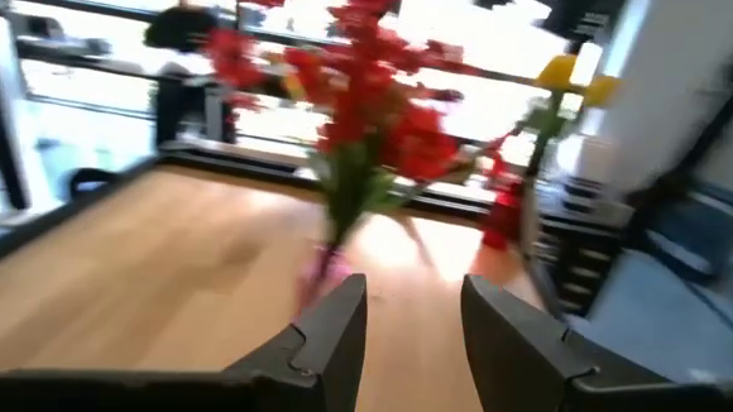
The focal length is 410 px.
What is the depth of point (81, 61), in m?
2.323
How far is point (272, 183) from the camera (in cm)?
83.2
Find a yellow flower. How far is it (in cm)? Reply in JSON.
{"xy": [556, 73], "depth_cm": 57.4}
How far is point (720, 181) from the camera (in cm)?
263.2
